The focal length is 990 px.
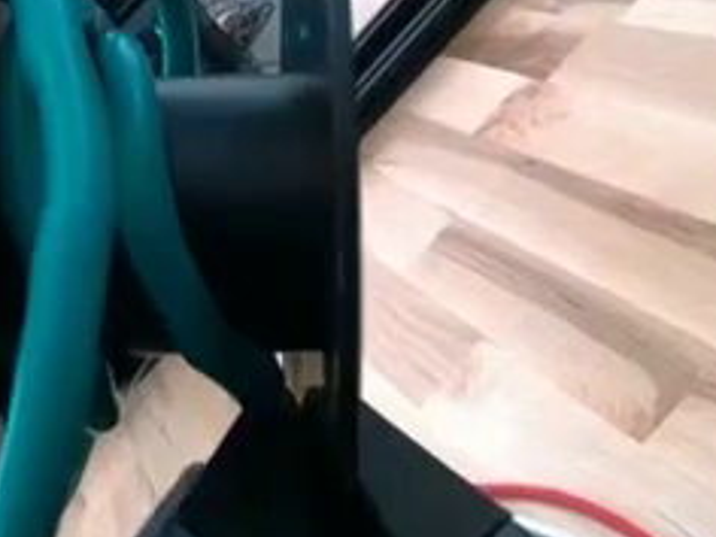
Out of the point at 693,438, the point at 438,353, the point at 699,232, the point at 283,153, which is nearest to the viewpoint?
the point at 283,153

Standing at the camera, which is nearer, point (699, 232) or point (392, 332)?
point (699, 232)

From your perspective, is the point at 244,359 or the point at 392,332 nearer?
the point at 244,359

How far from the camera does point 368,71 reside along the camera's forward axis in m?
0.648

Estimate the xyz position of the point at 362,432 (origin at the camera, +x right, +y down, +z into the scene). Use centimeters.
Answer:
(0.0, 1.5, 8.9)

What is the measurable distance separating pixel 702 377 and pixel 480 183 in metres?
0.189

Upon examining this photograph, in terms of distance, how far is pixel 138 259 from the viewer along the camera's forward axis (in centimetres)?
9.8

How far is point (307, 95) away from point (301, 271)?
19 millimetres

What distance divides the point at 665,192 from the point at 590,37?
0.141 metres

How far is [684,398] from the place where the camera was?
364 millimetres

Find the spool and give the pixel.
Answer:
(247, 204)

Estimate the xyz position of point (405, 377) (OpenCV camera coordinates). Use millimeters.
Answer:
(20, 51, 466)

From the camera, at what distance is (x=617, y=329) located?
0.404m

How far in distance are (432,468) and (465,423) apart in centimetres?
34.6

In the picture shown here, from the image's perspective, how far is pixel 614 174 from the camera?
0.465 meters

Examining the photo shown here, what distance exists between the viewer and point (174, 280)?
9.8 cm

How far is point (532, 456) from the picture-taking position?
1.277 feet

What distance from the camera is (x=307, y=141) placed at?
10.5cm
